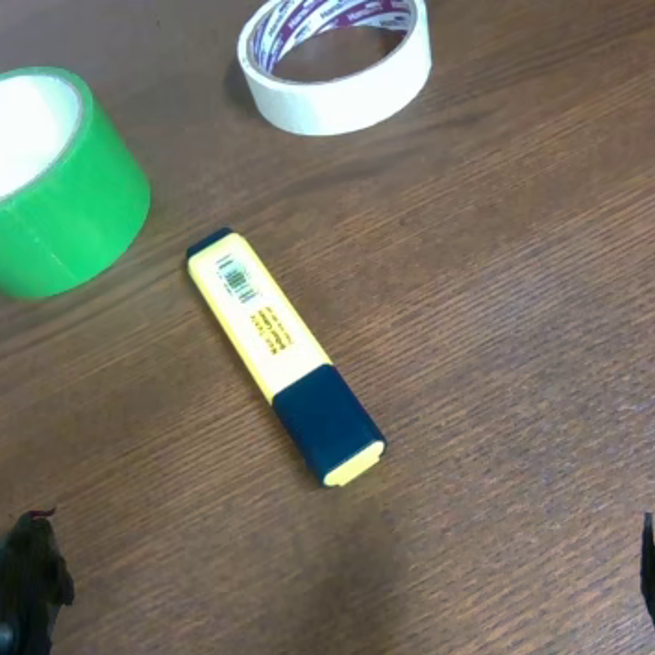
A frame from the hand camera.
Operator: With the camera turning rightward, would whatever is at the centre of the current view leave the shot later or earlier than the green roll?
Robot: later
Operator: Does hugging the left side of the frame give more or less clearance from the green roll than hugging the right side?
Robot: less
